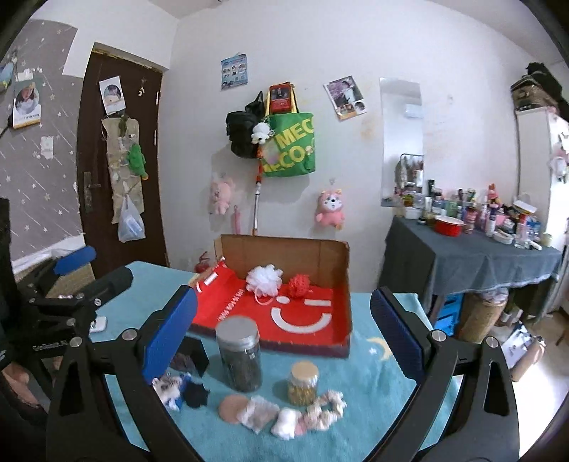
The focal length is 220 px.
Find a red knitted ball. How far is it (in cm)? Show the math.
Location: (299, 285)
Opposite edges: (287, 285), (310, 285)
Size in pixels = 310 - 287 = 23 px
Actual size: about 5.5 cm
Depth = focal length * actual size / size in pixels = 220 * 5.5 / 23 = 52.6 cm
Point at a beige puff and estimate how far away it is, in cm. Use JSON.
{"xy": [230, 409], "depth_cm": 22.5}
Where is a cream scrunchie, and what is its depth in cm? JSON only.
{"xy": [329, 405], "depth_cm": 23.8}
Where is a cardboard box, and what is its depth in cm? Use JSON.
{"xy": [340, 249], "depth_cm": 54.1}
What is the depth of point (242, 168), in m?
1.464
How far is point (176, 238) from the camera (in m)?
1.761
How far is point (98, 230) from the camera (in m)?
1.059
